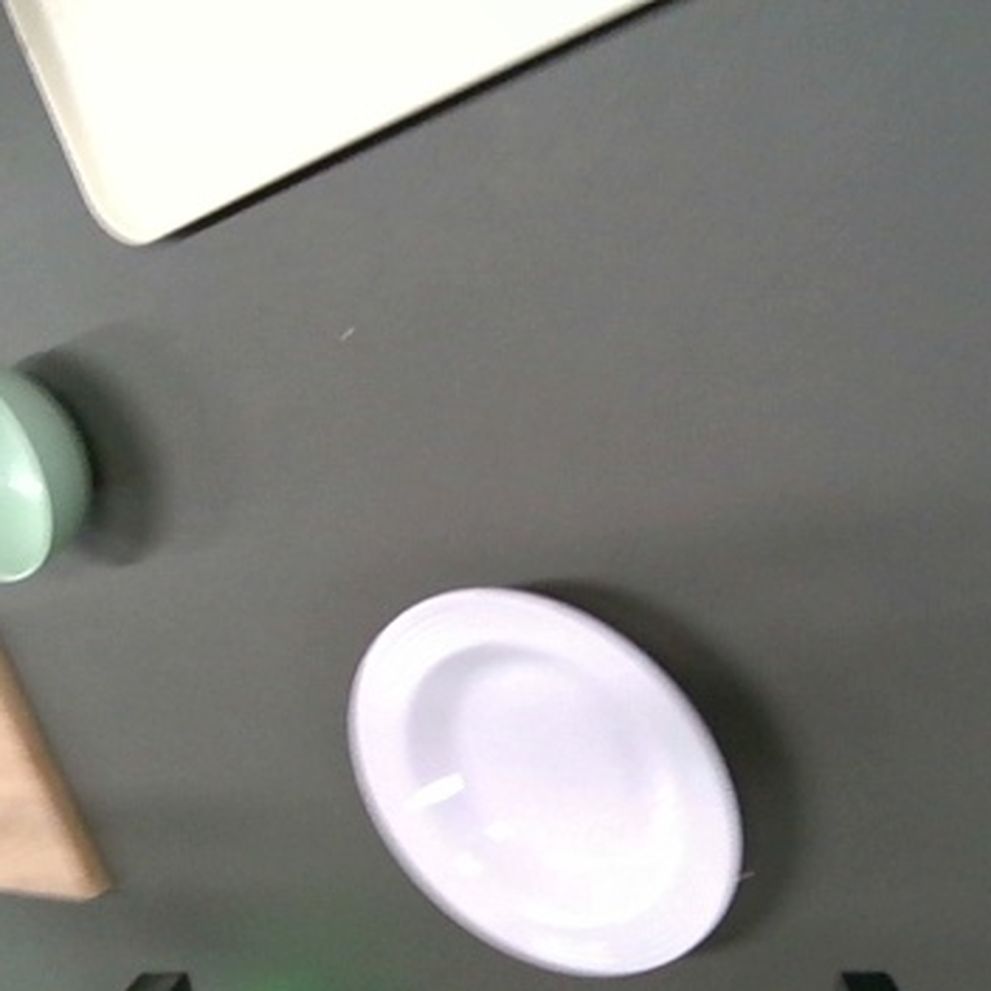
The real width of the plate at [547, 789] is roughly 218 mm.
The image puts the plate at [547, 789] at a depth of 578 mm.
